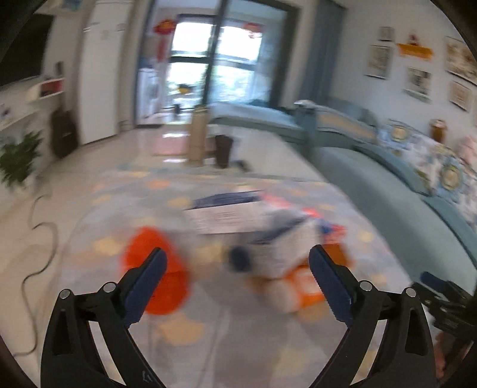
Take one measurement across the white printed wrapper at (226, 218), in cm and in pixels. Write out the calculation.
Physical size ≈ 6.4 cm
Edge pixels: (224, 193), (228, 233)
Size in pixels = √((228 - 224)² + (233 - 193)²) = 40 px
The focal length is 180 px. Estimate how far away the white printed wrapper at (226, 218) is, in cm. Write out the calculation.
Depth = focal length × physical size / size in pixels = 180 × 6.4 / 40 = 28.8 cm
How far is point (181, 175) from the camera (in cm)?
48.4
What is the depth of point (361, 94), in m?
1.532
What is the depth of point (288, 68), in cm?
197.5
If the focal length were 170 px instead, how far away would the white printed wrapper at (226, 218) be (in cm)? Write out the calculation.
Depth = focal length × physical size / size in pixels = 170 × 6.4 / 40 = 27.2 cm
